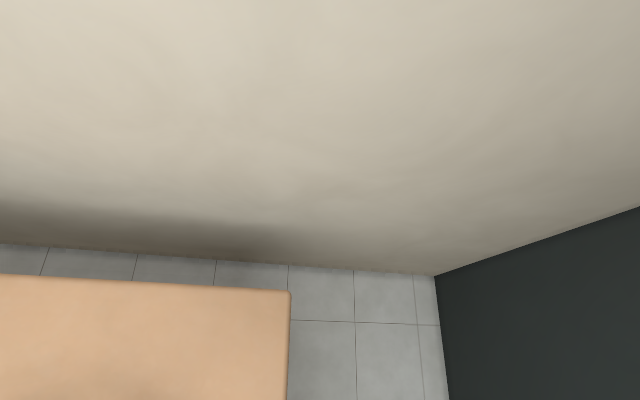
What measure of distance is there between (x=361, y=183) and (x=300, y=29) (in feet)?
1.603

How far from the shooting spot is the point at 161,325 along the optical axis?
2.715 feet

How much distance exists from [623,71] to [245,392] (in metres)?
0.981

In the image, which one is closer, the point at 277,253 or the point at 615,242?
the point at 615,242

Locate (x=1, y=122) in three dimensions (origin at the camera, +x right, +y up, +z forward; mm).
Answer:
(-634, 154, 674)

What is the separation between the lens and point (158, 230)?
4.183 feet

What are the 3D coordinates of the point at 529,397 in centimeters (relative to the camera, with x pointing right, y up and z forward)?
(79.6, -75.0, 128.5)

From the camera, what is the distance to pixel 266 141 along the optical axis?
0.723m

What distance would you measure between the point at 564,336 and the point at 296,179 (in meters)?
1.101

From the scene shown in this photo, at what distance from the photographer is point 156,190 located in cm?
95.3

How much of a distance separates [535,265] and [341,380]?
1.001 m

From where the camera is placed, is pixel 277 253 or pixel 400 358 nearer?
pixel 277 253

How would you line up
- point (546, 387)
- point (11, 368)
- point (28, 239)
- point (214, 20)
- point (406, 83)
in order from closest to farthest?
point (214, 20), point (406, 83), point (11, 368), point (546, 387), point (28, 239)

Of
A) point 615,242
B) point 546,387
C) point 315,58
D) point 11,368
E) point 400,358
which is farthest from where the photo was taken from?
point 400,358

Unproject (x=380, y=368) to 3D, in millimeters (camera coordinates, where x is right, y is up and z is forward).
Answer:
(301, -840, 1686)

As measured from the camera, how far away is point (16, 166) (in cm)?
83.7

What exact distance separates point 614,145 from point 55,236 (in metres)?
1.827

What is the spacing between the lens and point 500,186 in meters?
0.903

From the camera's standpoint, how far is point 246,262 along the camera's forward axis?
1.713 metres

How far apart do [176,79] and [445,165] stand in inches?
23.68

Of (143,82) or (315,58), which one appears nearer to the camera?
(315,58)

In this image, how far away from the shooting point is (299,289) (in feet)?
5.681

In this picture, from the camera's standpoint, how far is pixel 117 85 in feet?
1.885
